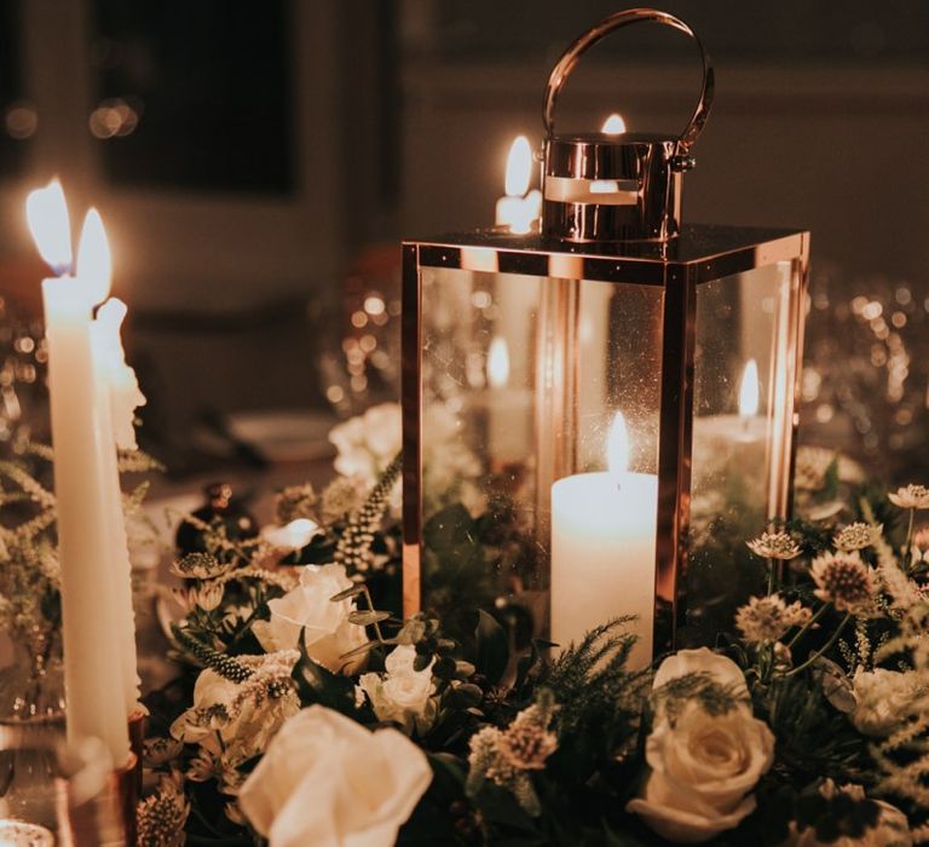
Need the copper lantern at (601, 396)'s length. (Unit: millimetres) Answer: About 371 mm
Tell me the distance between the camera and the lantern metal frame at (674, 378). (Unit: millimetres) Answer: About 1162 mm
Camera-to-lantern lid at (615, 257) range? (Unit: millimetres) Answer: About 1165 mm
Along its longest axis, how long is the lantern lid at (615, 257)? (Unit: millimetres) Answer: About 226 mm
